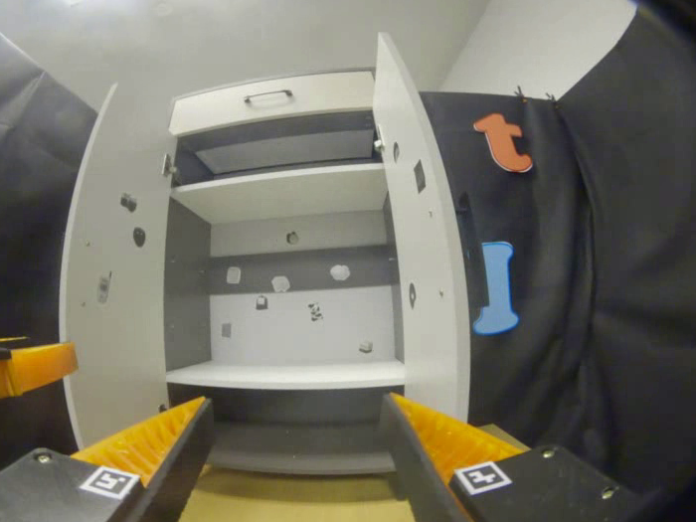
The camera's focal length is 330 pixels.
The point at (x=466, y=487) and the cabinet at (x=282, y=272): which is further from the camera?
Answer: The cabinet at (x=282, y=272)
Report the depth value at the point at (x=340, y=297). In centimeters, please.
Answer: 83.8 cm
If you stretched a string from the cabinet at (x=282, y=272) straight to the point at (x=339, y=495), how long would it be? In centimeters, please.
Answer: 65.3 cm
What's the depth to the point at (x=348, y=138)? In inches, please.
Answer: 29.4 in
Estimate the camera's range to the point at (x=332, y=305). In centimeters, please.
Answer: 83.4 cm
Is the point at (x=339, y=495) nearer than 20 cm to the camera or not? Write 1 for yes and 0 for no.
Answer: 0
